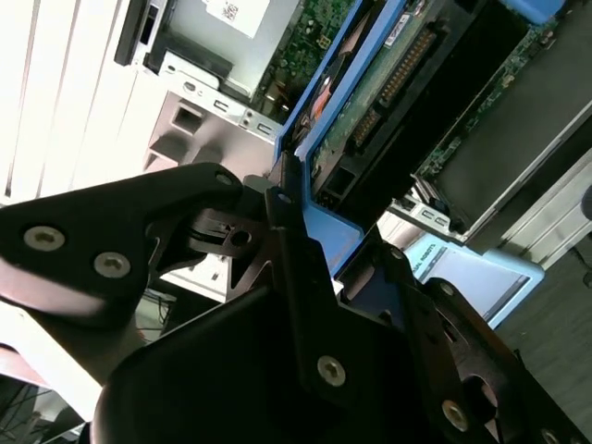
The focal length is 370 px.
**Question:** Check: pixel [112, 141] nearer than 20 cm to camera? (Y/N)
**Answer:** N

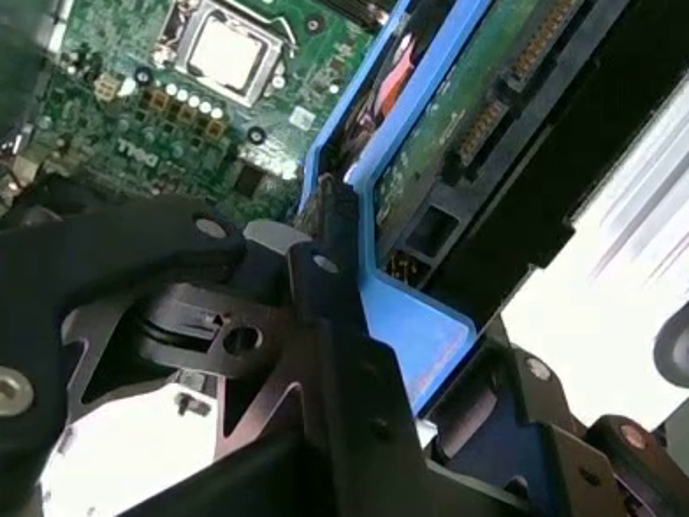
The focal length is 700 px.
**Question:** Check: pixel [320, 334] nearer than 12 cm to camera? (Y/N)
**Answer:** Y

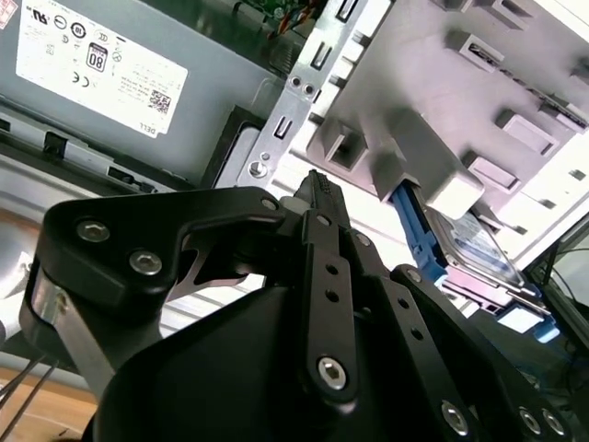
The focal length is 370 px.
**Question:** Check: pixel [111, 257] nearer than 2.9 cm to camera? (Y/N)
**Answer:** N

